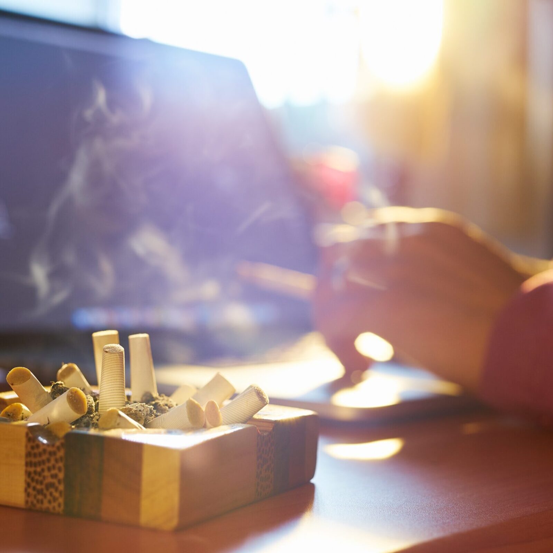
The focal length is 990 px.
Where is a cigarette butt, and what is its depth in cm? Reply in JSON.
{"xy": [112, 378], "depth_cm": 35.3}
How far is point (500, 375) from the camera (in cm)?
50.6
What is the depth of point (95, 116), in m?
0.497
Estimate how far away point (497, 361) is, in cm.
51.1
